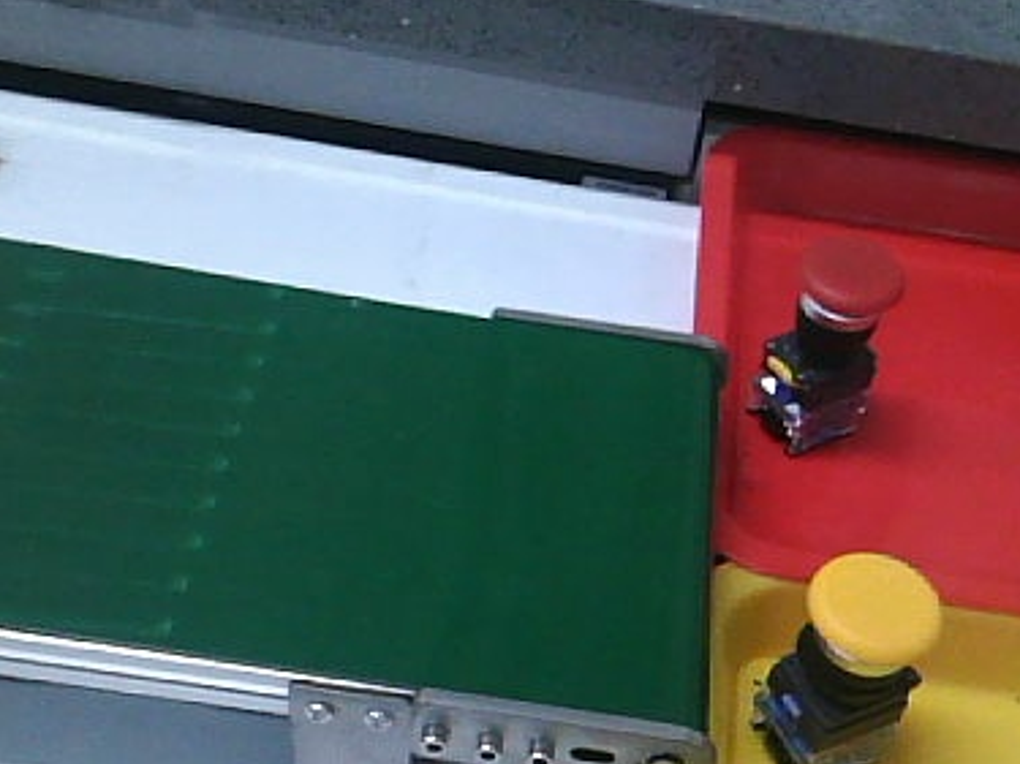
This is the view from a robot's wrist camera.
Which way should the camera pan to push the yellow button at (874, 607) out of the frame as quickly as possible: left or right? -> Left.
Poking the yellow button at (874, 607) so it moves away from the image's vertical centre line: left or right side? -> Left.
